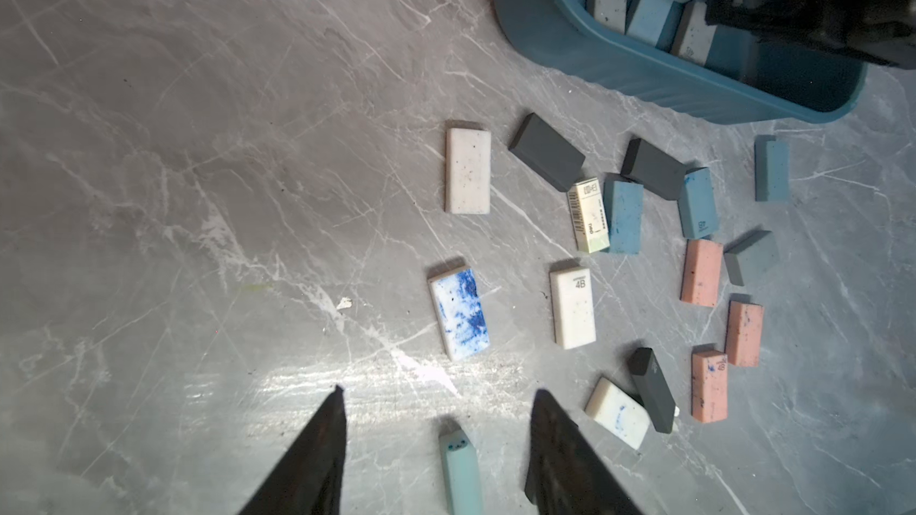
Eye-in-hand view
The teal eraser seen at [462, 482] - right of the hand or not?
yes
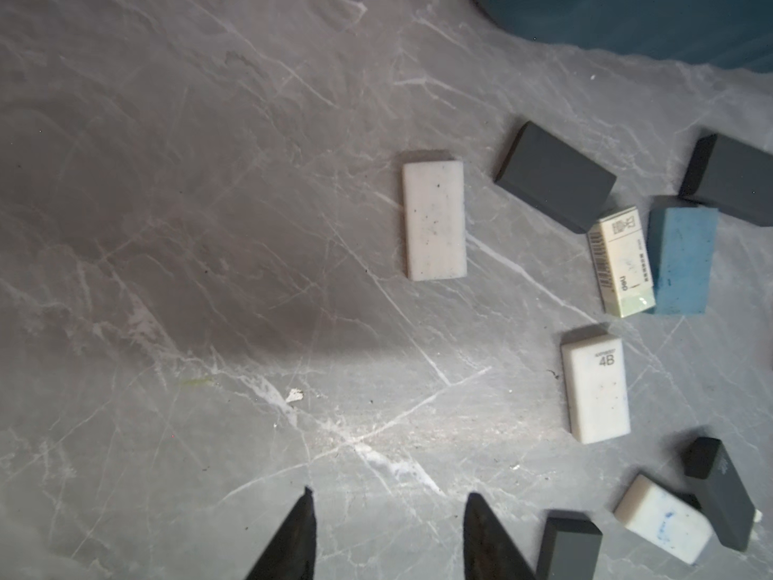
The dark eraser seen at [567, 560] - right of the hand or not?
yes
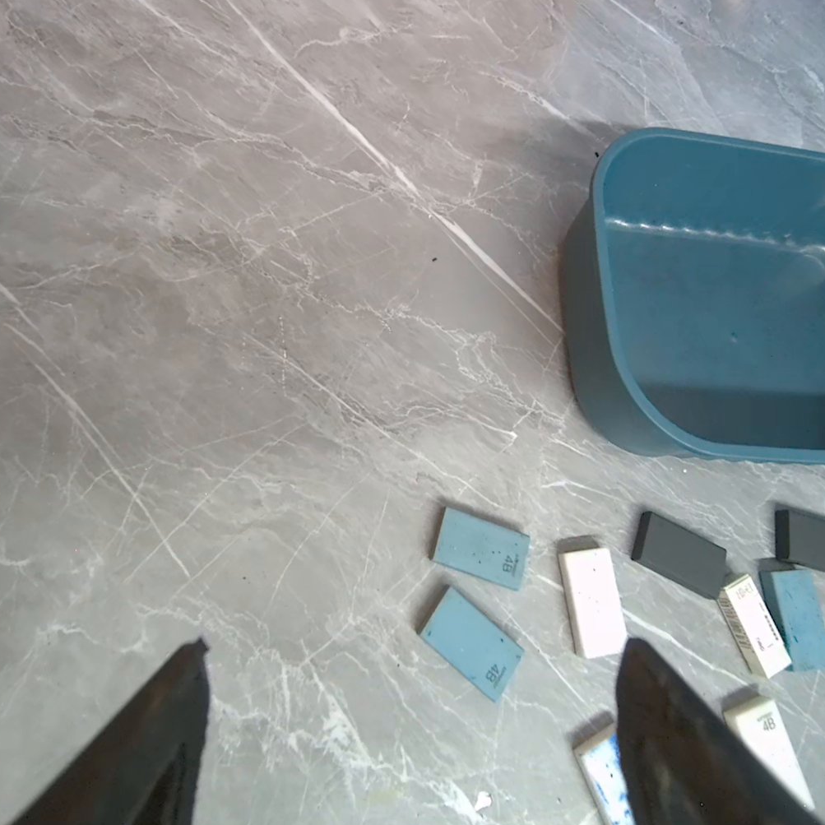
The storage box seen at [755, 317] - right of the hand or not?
yes
